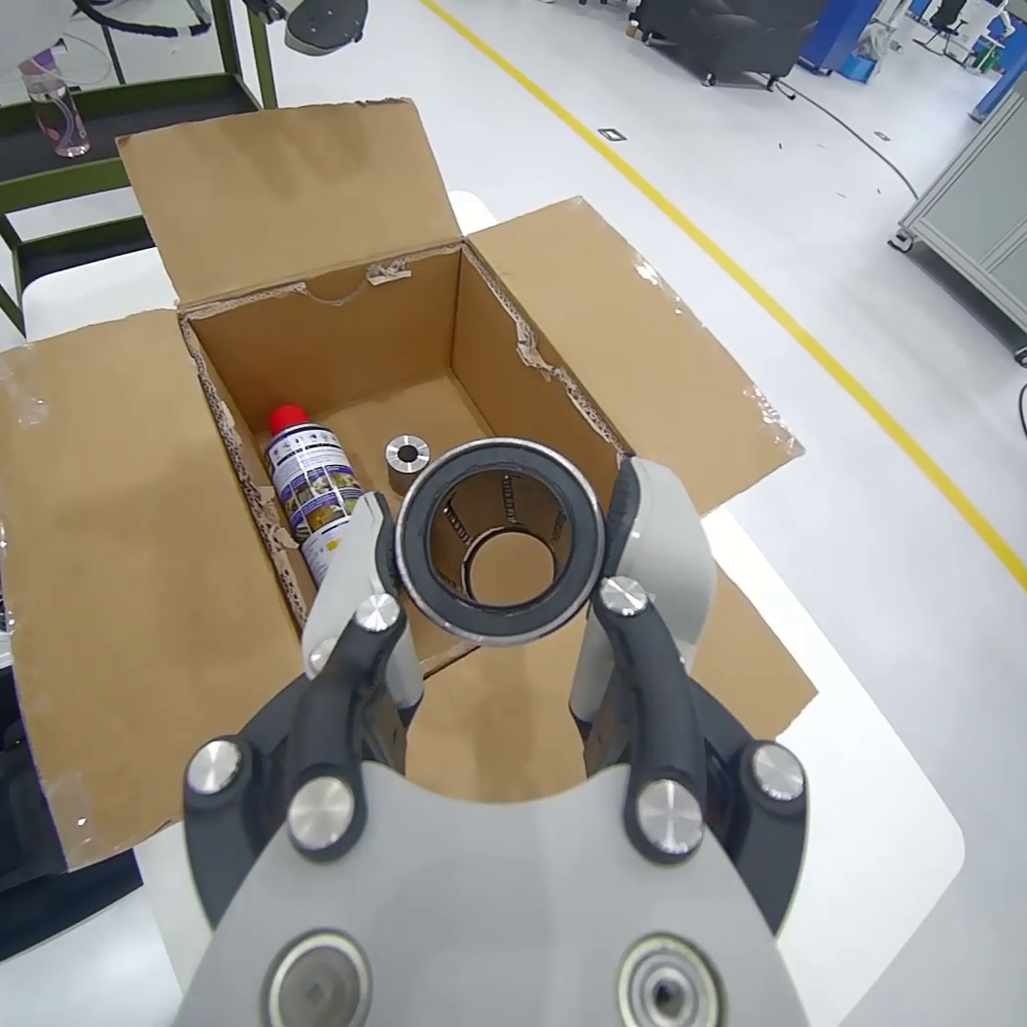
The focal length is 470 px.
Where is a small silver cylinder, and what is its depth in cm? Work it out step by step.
Pixel: (408, 454)
Endpoints: (388, 479), (419, 439)
Size in the image = sqrt((419 - 388)^2 + (479 - 439)^2) = 51 px
True size: about 4.5 cm
Depth = focal length * true size / size in the image = 470 * 4.5 / 51 = 41.5 cm
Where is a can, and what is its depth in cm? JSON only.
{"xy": [318, 486], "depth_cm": 36.8}
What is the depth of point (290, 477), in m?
0.371
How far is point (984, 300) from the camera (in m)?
2.258
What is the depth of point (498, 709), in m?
0.231
